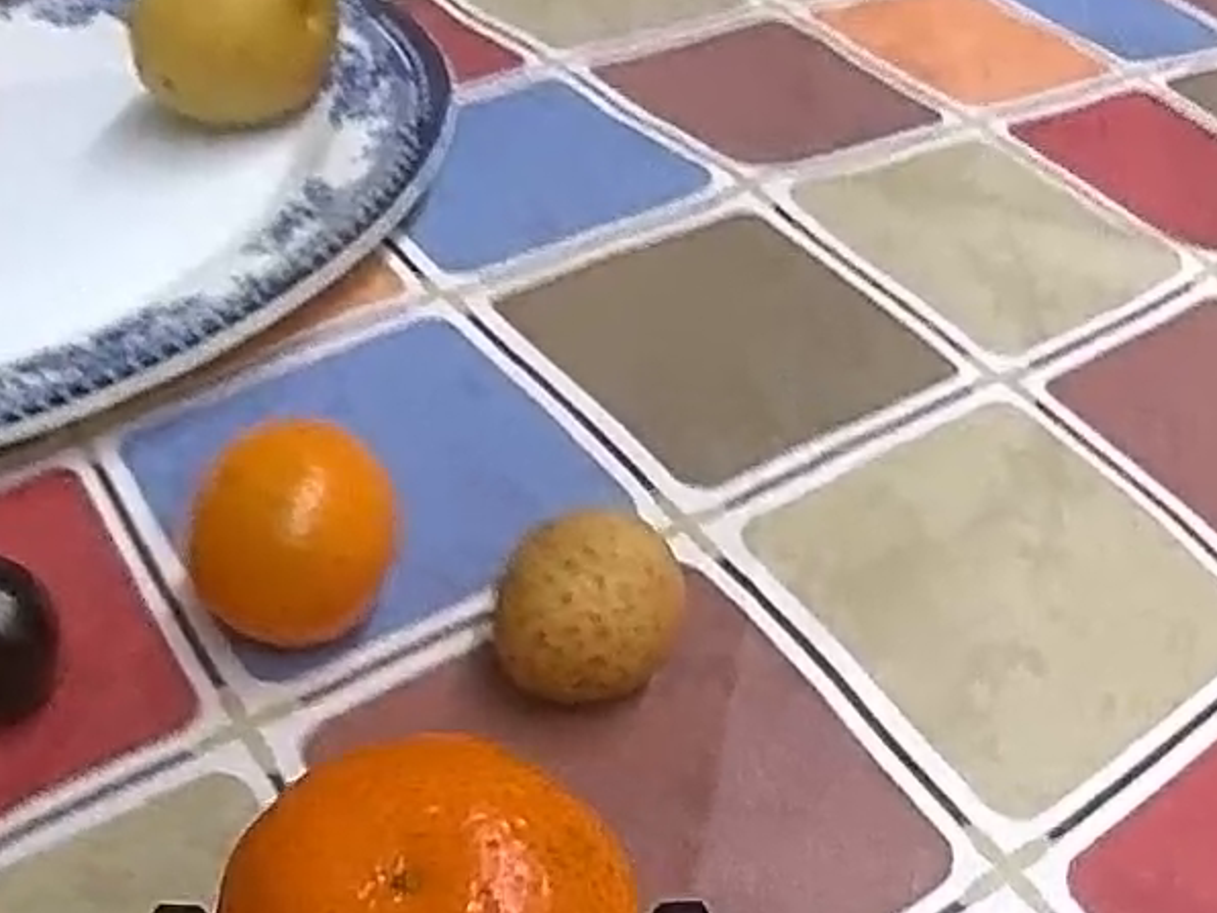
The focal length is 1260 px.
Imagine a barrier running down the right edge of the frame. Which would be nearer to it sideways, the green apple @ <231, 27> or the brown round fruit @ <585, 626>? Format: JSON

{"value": "the brown round fruit"}

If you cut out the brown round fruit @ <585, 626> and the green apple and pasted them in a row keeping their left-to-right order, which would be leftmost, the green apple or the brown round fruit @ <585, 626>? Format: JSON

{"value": "the green apple"}

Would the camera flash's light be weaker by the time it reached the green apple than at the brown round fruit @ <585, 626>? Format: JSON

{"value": "yes"}

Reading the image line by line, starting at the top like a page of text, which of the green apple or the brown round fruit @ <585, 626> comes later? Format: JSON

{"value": "the brown round fruit"}

